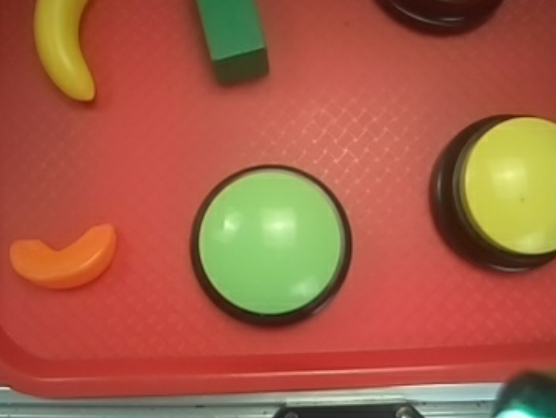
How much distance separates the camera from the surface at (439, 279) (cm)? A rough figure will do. 28
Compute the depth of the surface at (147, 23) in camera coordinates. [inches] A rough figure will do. 12
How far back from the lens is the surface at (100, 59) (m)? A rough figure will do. 0.31
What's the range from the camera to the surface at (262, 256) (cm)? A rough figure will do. 25
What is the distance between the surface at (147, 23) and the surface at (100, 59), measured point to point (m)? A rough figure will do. 0.03
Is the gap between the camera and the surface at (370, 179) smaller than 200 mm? no
